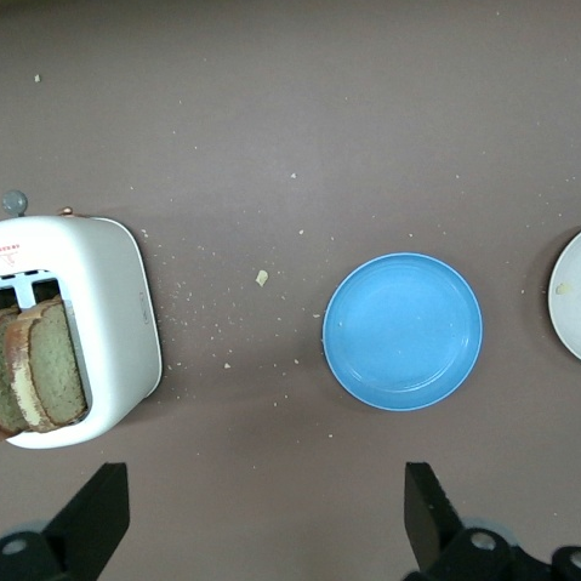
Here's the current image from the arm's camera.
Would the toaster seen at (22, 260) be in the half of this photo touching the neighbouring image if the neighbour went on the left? yes
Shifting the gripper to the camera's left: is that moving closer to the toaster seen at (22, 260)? yes
